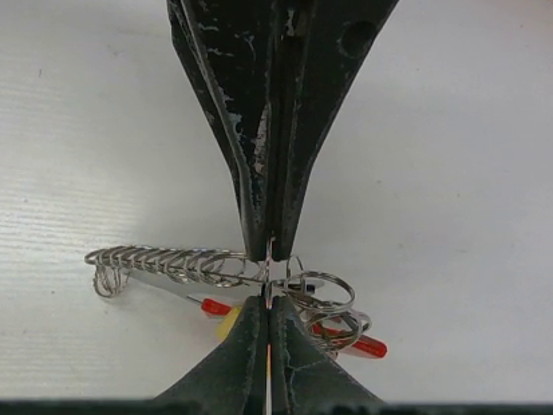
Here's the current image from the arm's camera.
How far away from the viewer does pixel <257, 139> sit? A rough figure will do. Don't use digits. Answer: Thirteen centimetres.
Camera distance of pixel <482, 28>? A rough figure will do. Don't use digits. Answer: Forty centimetres.
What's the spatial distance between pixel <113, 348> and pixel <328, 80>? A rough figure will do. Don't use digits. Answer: Twenty-one centimetres.
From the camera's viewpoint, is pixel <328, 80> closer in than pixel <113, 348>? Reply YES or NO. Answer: YES.
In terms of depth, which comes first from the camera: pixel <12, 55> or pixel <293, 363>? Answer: Pixel <293, 363>.
